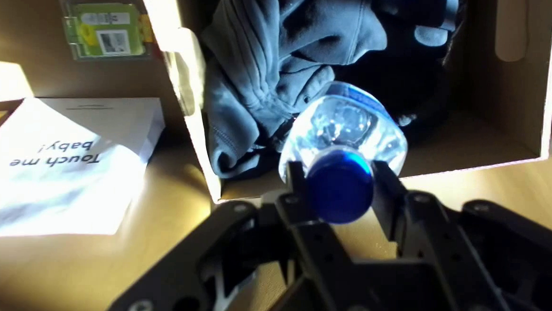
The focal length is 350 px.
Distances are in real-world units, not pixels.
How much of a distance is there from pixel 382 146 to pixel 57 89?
0.632m

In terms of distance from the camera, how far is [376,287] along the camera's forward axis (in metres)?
0.088

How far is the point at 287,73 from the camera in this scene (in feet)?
1.524

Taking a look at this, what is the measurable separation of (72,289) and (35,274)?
5.0 cm

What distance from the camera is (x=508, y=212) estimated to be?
4.65 inches

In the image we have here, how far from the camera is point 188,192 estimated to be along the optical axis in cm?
48.1

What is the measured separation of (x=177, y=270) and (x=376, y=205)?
107mm

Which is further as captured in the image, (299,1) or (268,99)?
(268,99)

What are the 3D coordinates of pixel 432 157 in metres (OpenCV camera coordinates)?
(0.194, 0.003, 0.432)

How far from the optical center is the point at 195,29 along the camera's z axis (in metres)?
0.435

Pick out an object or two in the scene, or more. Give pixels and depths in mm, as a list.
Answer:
- bottle [345,118]: 193 mm

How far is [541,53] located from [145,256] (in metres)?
0.469

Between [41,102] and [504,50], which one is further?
[41,102]

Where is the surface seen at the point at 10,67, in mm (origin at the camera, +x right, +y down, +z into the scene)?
(-462, -153, 605)

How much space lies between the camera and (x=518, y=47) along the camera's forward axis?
373 mm

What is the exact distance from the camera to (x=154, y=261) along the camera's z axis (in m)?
0.393

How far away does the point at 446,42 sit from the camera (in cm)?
44.2

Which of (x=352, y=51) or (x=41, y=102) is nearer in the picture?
(x=352, y=51)
